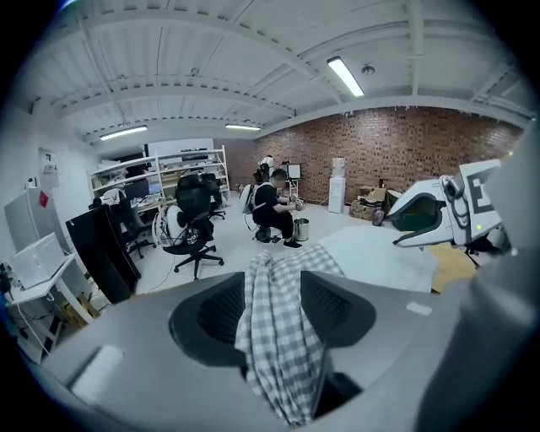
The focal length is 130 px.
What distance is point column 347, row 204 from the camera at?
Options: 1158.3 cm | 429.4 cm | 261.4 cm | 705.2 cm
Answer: 261.4 cm
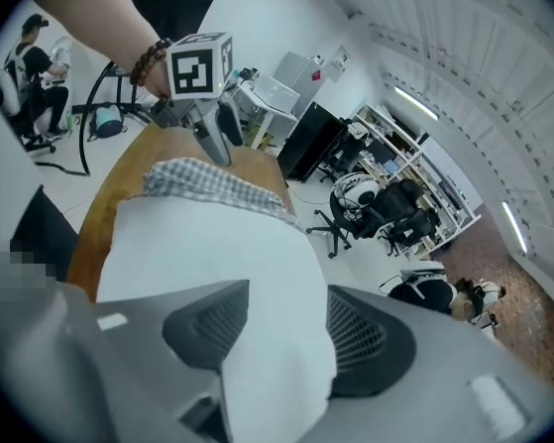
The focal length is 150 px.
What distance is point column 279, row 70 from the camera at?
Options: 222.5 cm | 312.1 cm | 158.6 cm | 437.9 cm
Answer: 158.6 cm
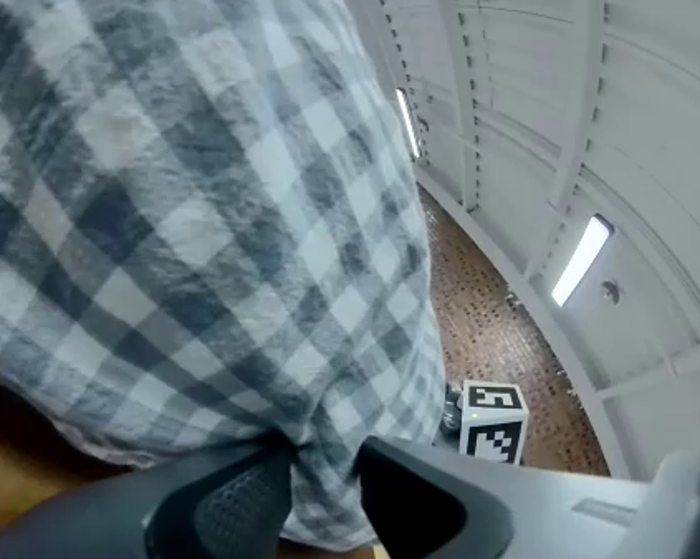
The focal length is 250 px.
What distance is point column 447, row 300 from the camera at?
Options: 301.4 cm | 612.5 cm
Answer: 301.4 cm
